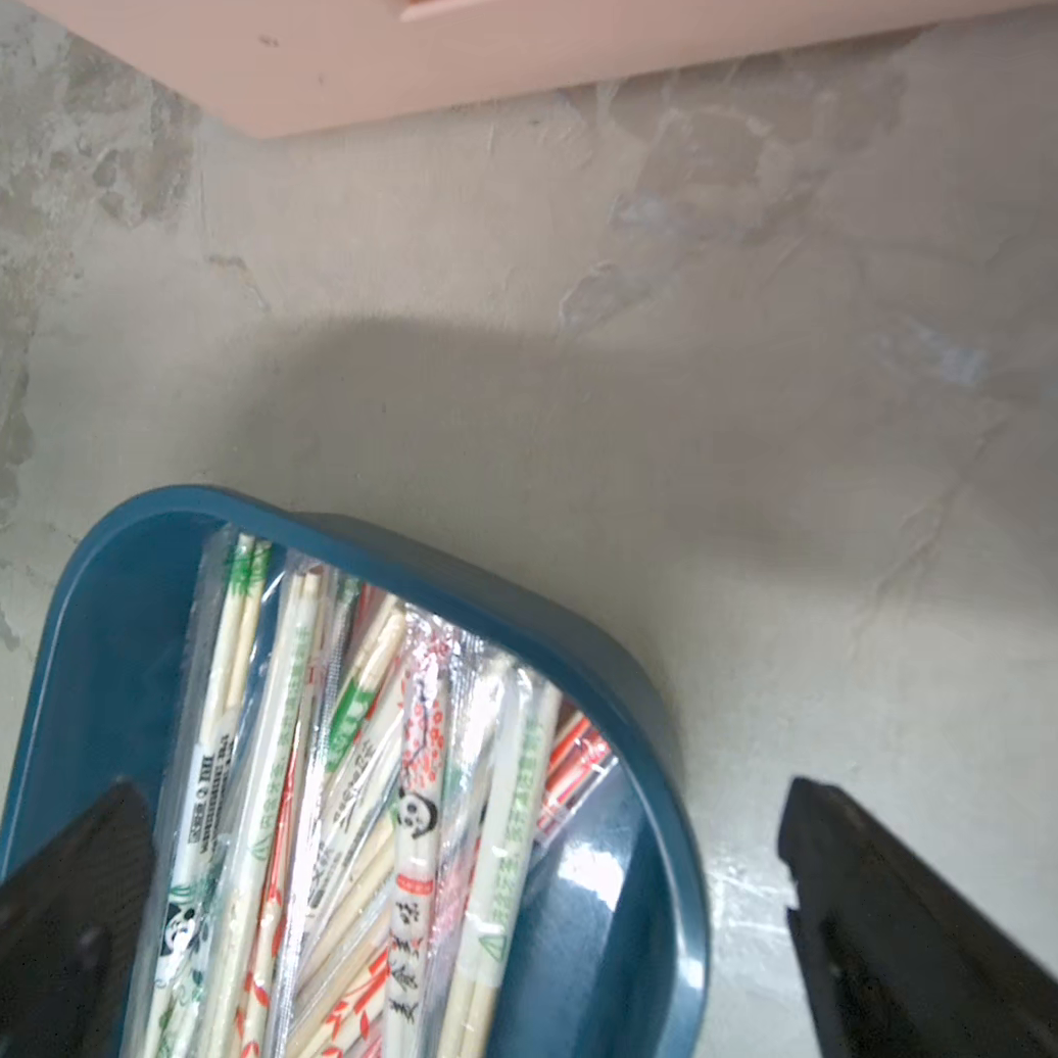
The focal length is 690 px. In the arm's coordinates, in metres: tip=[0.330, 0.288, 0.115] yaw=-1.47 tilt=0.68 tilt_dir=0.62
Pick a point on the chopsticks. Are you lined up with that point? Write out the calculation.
Chopsticks: pixel (353, 799)
Spot straight below the gripper: (611, 696)
Error right in the image ≈ -0.071 m
Error up in the image ≈ -0.030 m
Image right, in the arm's axes = (cos(yaw), sin(yaw)) = (cos(-1.47), sin(-1.47)) = (0.101, -0.995)
Image up, in the arm's axes = (-sin(yaw), cos(yaw)) = (0.995, 0.101)
Move = error right * image right + error up * image up = -0.071 * (0.101, -0.995) + (-0.030) * (0.995, 0.101) = (-0.037, 0.068) m
Goal = tip + move = (0.330, 0.288) + (-0.037, 0.068) = (0.293, 0.356) m
Distance to move = sqrt((-0.037)^2 + 0.068^2) = 0.077 m
Lined up (within 0.02 m)? 0.077 >= 0.02, so no
